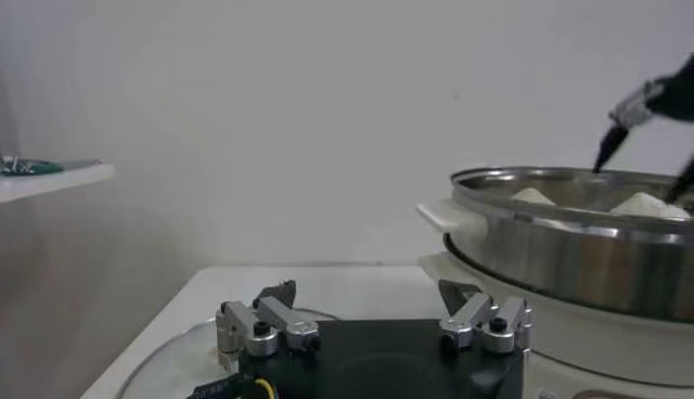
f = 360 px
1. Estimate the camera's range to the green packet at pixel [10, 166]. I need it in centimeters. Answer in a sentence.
I'd say 44.6 centimetres.
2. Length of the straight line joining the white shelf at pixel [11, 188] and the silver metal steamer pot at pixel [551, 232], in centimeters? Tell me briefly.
Roughly 53.8 centimetres in a straight line.
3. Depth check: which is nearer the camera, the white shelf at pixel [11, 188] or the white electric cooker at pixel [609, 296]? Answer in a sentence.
The white electric cooker is closest.
